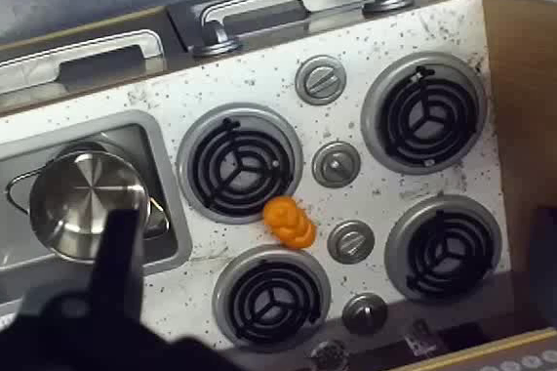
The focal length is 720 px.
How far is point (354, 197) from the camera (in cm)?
78.0
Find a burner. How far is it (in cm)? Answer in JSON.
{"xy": [423, 116], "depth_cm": 74.8}
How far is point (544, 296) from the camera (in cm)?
15.6
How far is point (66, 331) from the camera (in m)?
0.107
